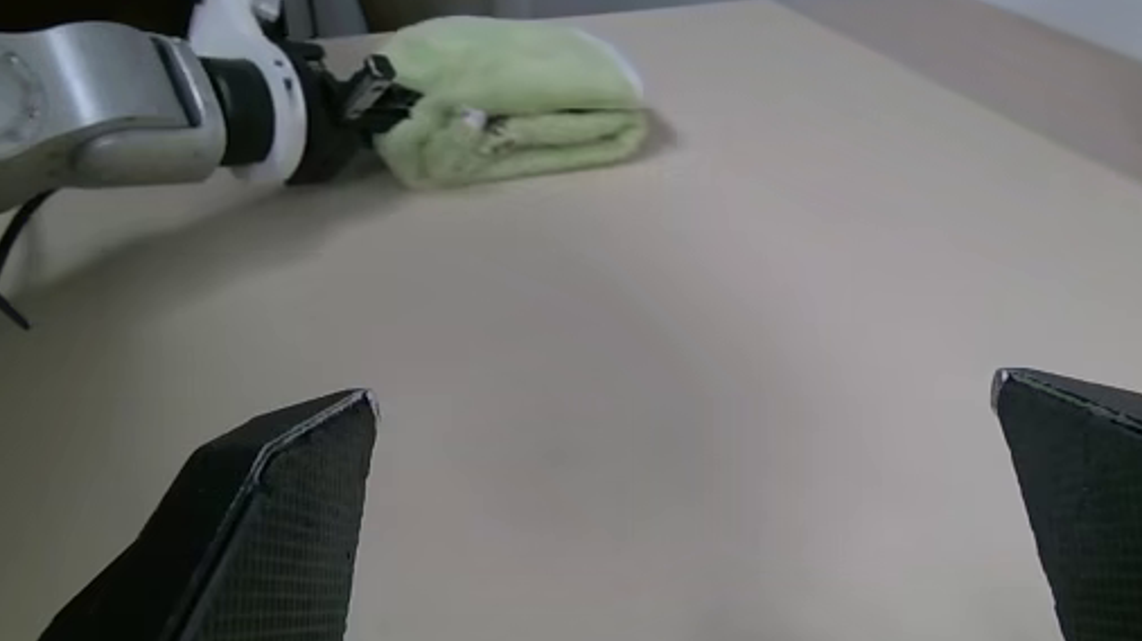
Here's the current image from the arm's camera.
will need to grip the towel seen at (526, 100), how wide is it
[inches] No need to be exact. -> 5in
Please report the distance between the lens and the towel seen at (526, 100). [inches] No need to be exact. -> 18in
